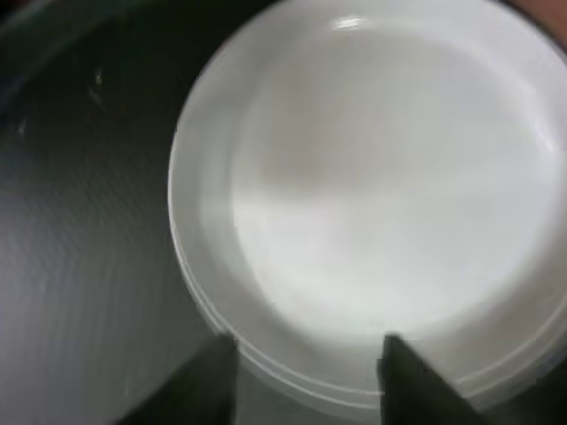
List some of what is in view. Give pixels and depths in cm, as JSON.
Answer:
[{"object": "plate", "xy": [405, 188], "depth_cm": 17.7}]

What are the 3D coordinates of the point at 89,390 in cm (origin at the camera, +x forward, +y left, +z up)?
(18.7, 9.2, -8.4)

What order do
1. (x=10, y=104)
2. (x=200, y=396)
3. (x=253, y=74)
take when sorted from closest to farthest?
(x=200, y=396)
(x=253, y=74)
(x=10, y=104)

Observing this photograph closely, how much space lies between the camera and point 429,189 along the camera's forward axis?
17.5 centimetres

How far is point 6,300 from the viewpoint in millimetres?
198

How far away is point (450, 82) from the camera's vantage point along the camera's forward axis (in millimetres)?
179

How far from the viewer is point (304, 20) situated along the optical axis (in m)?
0.181

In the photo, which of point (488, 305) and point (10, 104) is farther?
point (10, 104)

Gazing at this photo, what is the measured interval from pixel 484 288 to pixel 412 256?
0.034 metres

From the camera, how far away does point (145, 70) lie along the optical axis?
20.3 centimetres

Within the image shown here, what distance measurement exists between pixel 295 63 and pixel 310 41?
0.040 feet

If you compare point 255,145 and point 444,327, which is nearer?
point 444,327

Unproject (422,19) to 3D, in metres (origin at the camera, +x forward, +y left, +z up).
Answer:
(0.180, -0.067, 0.093)

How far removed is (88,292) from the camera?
19.3 cm

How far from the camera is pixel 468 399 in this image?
155 millimetres

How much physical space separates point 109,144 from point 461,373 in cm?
19.8

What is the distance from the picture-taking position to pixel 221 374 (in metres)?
0.081

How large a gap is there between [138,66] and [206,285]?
0.121 metres
